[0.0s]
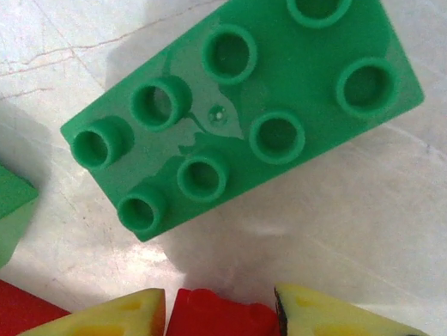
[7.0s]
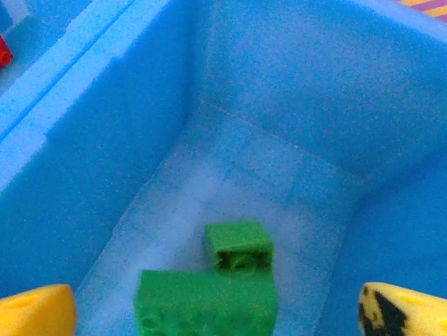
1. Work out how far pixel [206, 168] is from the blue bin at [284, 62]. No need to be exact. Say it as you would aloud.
Eight centimetres.
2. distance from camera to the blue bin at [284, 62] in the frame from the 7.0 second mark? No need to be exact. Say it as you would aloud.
Eighteen centimetres.
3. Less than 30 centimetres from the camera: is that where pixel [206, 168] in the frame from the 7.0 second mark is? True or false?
True.
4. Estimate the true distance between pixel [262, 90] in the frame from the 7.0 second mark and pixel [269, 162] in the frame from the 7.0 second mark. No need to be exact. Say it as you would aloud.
Five centimetres.
